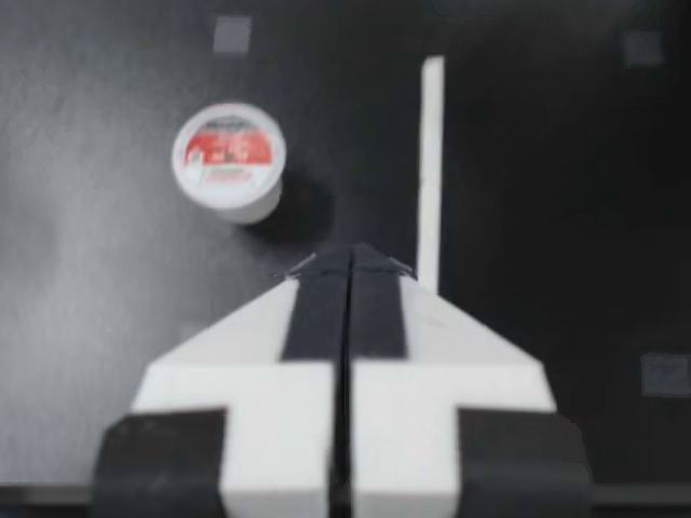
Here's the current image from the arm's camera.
**Question:** Planning a pinch grasp on the capsule: how wide is it? Tell me briefly.
**Answer:** Around 0.051 m, I'd say.

**Question:** Where along the depth axis is the capsule, counting from the camera? Tell me briefly.
**Answer:** 0.306 m, roughly.

